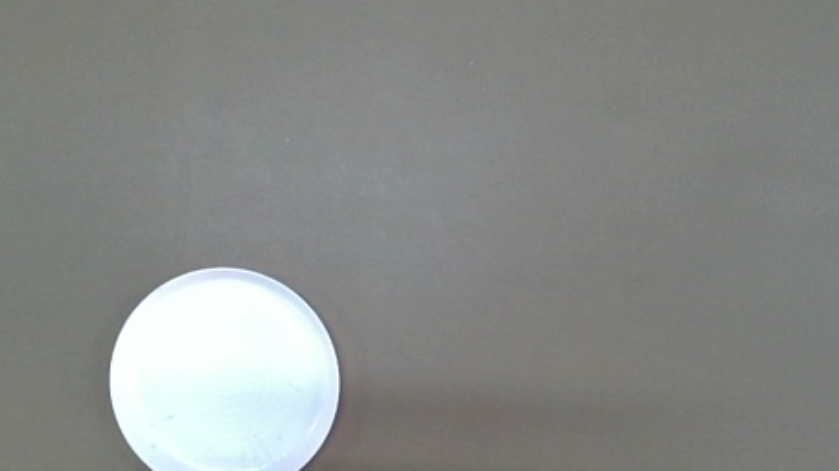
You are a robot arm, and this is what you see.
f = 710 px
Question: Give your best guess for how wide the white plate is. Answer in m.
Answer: 0.184 meters

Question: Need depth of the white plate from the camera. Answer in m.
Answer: 0.580 meters

